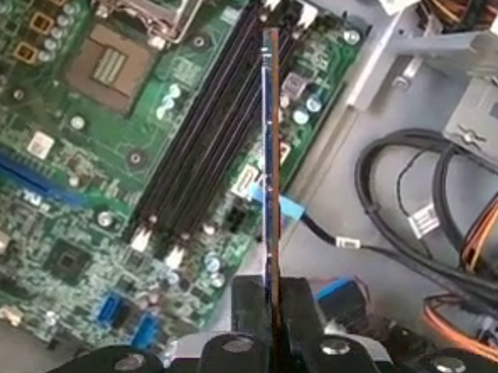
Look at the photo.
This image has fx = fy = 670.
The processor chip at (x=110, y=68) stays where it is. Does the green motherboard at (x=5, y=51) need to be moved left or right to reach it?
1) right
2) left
1) right
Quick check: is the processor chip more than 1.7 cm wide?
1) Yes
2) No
1) Yes
